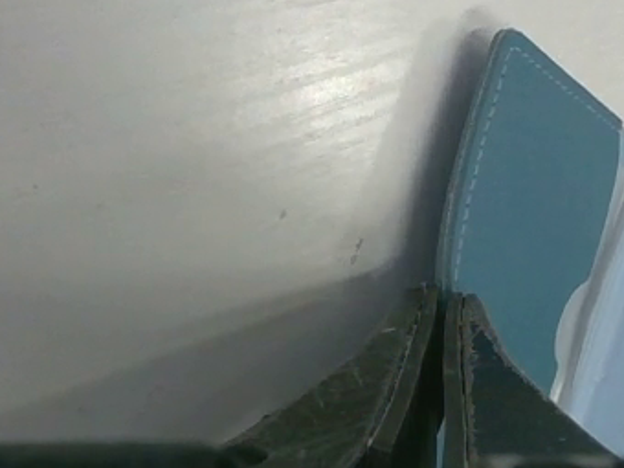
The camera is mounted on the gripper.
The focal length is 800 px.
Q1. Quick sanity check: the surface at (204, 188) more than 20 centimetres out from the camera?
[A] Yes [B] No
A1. B

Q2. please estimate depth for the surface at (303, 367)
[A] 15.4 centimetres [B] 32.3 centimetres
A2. A

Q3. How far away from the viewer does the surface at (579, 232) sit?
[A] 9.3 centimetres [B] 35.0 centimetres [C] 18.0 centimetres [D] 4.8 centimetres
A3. C

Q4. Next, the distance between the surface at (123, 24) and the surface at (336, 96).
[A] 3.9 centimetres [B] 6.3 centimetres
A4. A

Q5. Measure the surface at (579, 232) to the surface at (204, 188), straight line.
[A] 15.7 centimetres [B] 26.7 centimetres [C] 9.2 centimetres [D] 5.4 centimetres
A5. C

